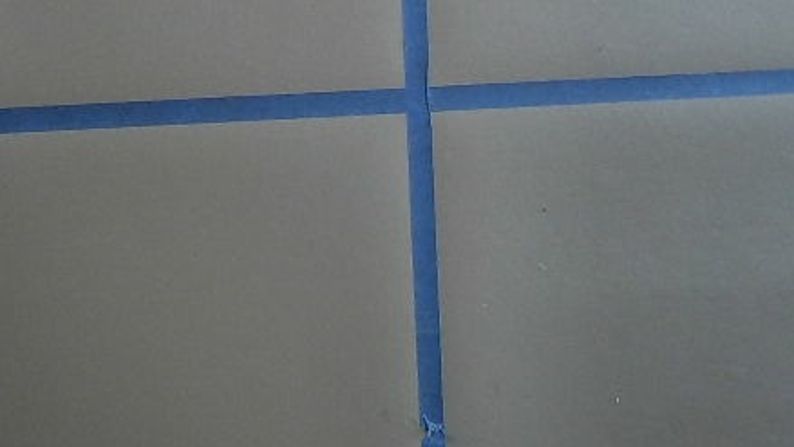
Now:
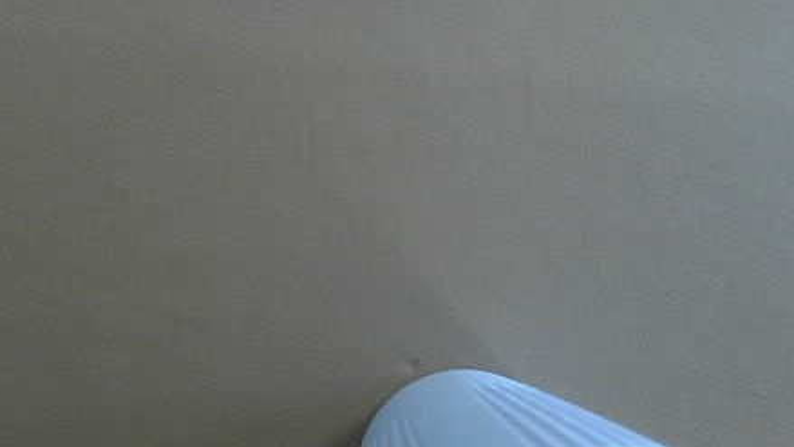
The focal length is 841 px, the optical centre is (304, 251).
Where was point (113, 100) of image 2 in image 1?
[717, 322]
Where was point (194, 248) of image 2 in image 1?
[776, 406]
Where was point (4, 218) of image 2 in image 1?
[657, 405]
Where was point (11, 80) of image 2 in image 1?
[654, 319]
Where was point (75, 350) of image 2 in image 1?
out of view
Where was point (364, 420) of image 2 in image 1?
out of view
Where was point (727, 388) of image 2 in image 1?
out of view
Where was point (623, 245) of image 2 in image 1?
out of view
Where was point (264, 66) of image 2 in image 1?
out of view
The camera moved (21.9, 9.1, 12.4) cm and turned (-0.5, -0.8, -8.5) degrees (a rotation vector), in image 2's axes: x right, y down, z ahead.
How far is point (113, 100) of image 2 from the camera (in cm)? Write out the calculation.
Match in image 1: (717, 322)
Lens distortion: small
Without the rotation = (717, 322) rotated by (0.5, 0.8, 8.5) degrees = (717, 377)
Parallax in x = 717 − 113 = 604 px
Pixels from centre = 717 − 304 = 413 px
Depth = (focal length × move right − pixels from centre × move ahead) ÷ parallax = (841 × 21.9 − 413 × 12.4) ÷ 604 = (18417.9 − 5121.2) ÷ 604 = 13296.7 ÷ 604 = 22.0 cm
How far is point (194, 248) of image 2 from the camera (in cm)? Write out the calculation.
Match in image 1: (776, 406)
Lens distortion: small
Without the rotation = (776, 406) rotated by (0.5, 0.8, 8.5) degrees = (763, 469)
Parallax in x = 763 − 194 = 569 px
Pixels from centre = 763 − 304 = 459 px
Depth = (focal length × move right − pixels from centre × move ahead) ÷ parallax = (841 × 21.9 − 459 × 12.4) ÷ 569 = (18417.9 − 5691.6) ÷ 569 = 12726.3 ÷ 569 = 22.4 cm
